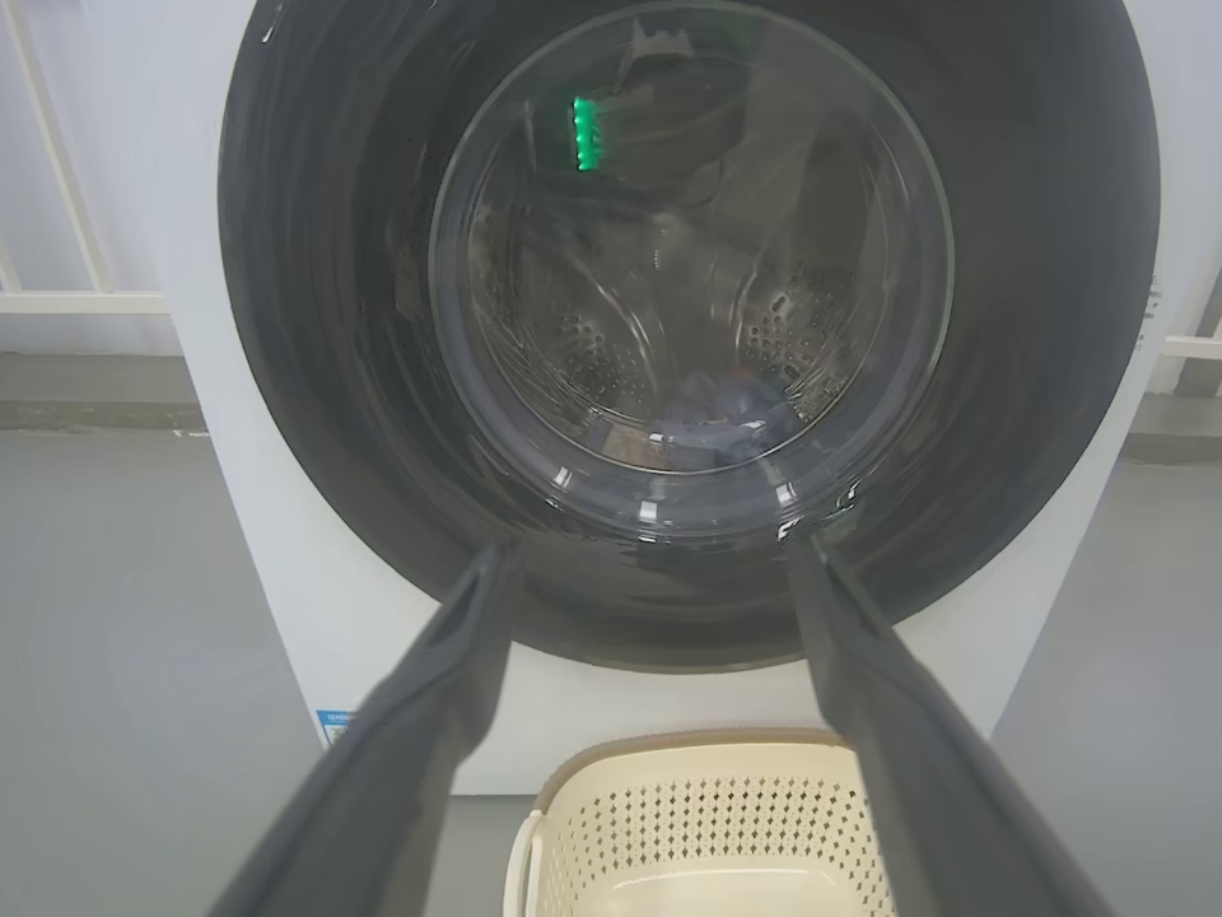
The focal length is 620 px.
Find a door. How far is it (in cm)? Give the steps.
Position in the image: (1004, 381)
Opposite edges: (239, 336), (1138, 336)
Apparent size = 1138 - 239 = 899 px
Physical size ~ 49.3 cm
Distance from the camera = focal length * physical size / apparent size = 620 * 49.3 / 899 = 34.0 cm
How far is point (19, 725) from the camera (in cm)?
62.4
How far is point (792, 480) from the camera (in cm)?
43.5
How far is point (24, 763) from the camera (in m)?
0.586
